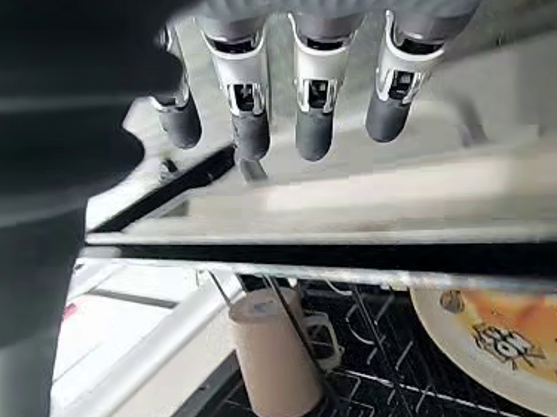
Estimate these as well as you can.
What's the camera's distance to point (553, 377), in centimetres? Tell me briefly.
The depth of point (553, 377) is 37.5 centimetres.
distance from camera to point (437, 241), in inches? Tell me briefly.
In this image, the depth of point (437, 241) is roughly 7.2 inches.
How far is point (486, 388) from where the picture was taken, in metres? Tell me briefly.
The distance from the camera to point (486, 388) is 0.405 metres.
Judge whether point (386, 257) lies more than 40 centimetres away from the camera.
No
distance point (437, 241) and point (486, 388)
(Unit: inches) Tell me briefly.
Point (486, 388) lies at a distance from point (437, 241) of about 11.4 inches.
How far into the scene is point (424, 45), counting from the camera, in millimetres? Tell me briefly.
Relative to the camera, point (424, 45) sits at a depth of 129 millimetres.
